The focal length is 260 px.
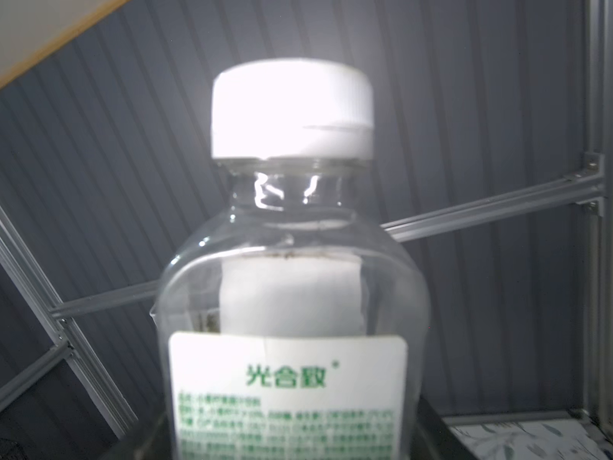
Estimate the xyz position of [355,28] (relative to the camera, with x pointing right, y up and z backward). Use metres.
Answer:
(0.069, 0.273, -0.372)

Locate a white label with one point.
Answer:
(287, 382)

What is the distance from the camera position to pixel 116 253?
583 millimetres

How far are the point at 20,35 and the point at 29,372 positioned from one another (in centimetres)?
69.4

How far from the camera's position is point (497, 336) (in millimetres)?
533

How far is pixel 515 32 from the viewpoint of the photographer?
35.6 cm

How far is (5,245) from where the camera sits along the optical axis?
58.9 cm

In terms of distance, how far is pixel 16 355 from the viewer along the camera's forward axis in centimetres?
58.6

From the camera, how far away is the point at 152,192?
20.14 inches

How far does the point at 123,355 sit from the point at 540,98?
104.4cm

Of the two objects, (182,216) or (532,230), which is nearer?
(532,230)

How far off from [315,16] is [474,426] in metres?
0.79

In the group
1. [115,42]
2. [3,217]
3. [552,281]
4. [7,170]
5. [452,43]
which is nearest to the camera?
[452,43]

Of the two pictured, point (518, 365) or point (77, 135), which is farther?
point (518, 365)

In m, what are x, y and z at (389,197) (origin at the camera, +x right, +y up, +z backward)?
(0.142, 0.054, -0.459)

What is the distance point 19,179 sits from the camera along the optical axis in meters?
0.55

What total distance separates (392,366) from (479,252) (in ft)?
1.66

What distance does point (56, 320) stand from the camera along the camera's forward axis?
660 millimetres
